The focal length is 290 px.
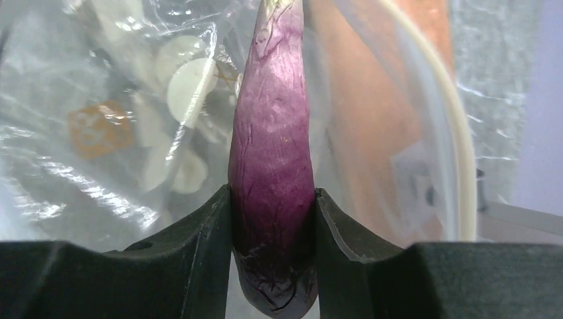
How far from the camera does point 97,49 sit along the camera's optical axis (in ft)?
0.581

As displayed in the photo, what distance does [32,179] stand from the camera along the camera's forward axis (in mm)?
164

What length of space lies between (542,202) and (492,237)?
327 mm

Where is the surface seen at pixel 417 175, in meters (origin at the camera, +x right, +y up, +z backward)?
(0.152, -0.021, -0.334)

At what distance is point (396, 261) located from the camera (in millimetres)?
40

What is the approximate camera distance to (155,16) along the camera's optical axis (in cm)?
19.4

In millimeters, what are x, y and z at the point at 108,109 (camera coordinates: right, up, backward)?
(-114, 31, -182)

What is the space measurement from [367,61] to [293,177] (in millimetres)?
210

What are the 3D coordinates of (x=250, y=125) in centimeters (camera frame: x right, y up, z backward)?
(-1.5, 1.3, -11.9)

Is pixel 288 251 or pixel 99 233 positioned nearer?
pixel 288 251

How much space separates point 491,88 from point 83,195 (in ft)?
1.830

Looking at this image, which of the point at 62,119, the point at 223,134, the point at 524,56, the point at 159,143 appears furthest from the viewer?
the point at 524,56

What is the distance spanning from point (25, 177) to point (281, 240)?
15.4 cm

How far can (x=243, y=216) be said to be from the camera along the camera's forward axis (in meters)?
0.125

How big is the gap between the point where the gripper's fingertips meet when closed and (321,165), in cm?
13.7

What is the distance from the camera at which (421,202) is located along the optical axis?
1.138 feet

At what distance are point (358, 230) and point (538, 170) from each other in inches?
23.88

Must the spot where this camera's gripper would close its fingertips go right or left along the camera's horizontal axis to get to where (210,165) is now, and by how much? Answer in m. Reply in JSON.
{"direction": "left", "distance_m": 0.052}

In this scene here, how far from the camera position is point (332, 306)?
7.5 centimetres

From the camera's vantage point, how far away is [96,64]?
178mm

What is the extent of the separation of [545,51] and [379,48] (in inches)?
18.47

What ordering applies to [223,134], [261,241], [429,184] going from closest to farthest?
[261,241]
[223,134]
[429,184]

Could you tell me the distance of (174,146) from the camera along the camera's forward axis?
0.205 metres

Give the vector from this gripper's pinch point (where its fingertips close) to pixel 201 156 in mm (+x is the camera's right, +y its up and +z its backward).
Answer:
(-58, 20, -67)

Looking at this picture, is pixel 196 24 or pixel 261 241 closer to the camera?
pixel 261 241

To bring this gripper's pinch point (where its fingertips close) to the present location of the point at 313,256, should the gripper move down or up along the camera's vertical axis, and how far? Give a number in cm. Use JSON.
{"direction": "down", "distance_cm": 2.6}

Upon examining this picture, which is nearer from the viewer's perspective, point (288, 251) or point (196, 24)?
point (288, 251)
